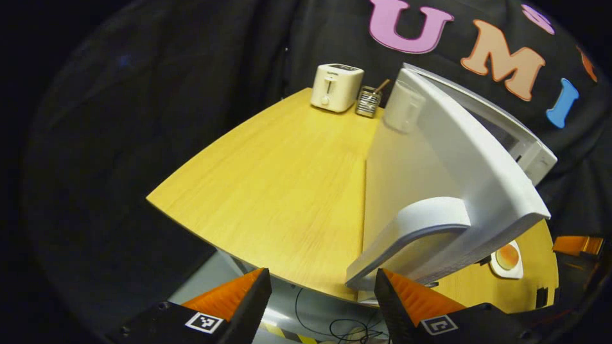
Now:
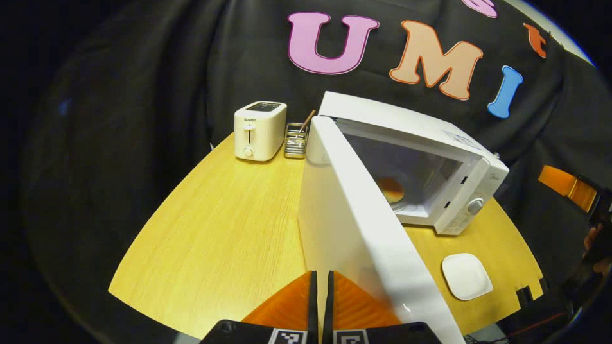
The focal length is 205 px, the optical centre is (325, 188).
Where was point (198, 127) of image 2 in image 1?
[274, 79]
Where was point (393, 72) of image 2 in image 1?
[464, 61]
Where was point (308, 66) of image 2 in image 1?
[387, 42]
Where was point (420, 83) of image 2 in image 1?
[488, 75]
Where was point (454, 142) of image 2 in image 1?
[516, 122]
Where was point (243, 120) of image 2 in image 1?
[325, 72]
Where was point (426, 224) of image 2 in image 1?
hidden
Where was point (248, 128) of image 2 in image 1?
[329, 79]
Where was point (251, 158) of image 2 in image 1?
[325, 107]
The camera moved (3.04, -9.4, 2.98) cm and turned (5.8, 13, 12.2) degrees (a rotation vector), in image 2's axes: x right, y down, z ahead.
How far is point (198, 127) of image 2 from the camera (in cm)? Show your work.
In image 1: (274, 79)
Lens distortion: too large to triangulate
Depth ≈ 67.8 cm
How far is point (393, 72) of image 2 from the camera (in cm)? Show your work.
In image 1: (464, 61)
Lens distortion: too large to triangulate
Depth ≈ 59.0 cm
